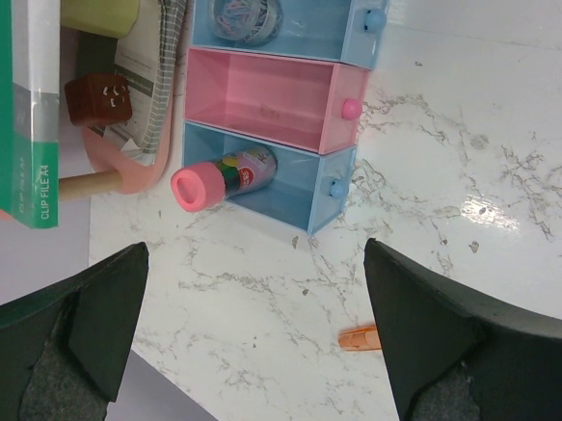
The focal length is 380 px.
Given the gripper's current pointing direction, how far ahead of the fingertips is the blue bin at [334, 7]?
11.4 in
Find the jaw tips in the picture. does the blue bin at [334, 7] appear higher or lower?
Higher
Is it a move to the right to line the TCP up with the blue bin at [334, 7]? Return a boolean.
True
